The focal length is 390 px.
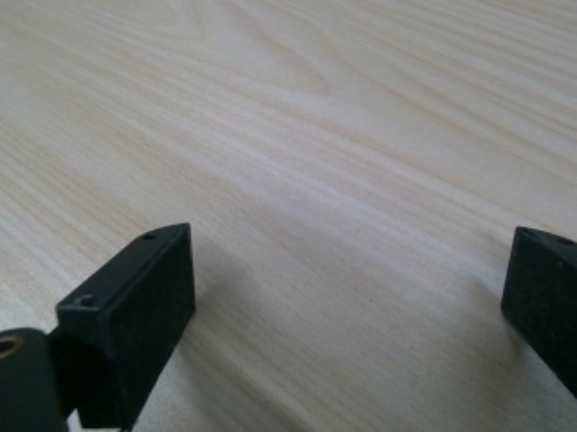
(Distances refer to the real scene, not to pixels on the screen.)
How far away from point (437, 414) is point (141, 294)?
0.072 metres

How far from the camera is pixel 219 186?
4.85 inches

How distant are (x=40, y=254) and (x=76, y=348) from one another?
0.069 metres

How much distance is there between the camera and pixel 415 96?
13.8 centimetres

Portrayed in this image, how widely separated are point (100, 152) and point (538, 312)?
131 mm

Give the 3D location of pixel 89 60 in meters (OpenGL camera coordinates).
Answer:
(-0.076, 0.060, -0.153)

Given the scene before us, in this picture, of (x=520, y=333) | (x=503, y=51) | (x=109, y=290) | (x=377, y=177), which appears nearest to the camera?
(x=109, y=290)

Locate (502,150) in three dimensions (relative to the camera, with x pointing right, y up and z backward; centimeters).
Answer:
(7.0, 2.2, -12.5)

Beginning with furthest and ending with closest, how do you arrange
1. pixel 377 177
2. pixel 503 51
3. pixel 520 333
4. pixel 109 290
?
pixel 503 51 → pixel 377 177 → pixel 520 333 → pixel 109 290

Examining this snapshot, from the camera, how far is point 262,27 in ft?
0.519

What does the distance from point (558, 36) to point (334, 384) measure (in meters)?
0.158

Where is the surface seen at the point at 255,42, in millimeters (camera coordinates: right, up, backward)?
(-13, 68, -154)

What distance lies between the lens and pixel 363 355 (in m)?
0.097

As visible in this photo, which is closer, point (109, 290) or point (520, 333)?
point (109, 290)

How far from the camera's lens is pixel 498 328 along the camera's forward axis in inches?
3.89

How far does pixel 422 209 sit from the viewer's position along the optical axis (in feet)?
0.380

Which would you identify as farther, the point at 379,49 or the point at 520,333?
the point at 379,49

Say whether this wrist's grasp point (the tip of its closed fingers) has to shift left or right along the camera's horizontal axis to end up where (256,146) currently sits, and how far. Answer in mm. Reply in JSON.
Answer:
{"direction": "left", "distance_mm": 25}

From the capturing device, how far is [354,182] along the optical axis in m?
0.121

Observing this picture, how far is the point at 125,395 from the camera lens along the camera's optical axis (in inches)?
2.46

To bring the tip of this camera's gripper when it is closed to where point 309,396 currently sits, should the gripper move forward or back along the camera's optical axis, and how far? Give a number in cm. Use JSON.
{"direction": "back", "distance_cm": 1.8}

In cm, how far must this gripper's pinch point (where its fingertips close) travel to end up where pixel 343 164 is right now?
2.7

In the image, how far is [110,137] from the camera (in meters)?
0.134

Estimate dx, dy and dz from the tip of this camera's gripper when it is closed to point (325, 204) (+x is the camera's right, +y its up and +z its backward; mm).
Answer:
(-4, 10, -7)

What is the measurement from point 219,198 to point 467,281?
2.99 inches

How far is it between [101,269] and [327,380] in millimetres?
58

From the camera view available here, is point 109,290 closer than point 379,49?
Yes
